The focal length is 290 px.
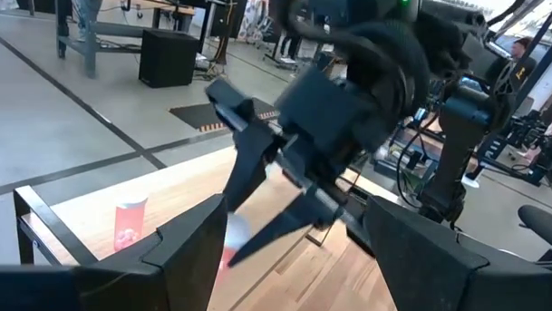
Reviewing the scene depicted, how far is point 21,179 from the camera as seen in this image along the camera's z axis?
5.315 feet

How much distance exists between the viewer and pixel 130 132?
7.748ft

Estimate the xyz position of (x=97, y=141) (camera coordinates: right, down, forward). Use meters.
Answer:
(-1.300, -0.099, 2.120)

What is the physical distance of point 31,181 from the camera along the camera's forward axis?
1.618 m

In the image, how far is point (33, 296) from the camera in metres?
0.034

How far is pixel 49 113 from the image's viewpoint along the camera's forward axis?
7.327 ft

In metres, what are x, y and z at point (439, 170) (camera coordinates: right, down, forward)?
(0.353, 0.033, 0.632)

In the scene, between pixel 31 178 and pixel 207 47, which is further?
pixel 207 47

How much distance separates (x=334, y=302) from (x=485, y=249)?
0.463m

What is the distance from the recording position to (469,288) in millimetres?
60

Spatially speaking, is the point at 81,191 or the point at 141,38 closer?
the point at 81,191

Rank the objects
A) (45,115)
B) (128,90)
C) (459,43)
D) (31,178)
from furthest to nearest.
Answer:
(128,90)
(45,115)
(31,178)
(459,43)

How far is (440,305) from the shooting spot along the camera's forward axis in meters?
0.069

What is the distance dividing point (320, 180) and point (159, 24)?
3968mm

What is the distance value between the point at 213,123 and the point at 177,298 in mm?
2974

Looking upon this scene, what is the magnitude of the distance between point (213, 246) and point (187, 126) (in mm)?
2797

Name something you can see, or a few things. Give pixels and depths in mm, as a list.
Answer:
- pink bottle (130, 223): 257 mm

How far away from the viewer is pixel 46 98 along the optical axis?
7.916ft
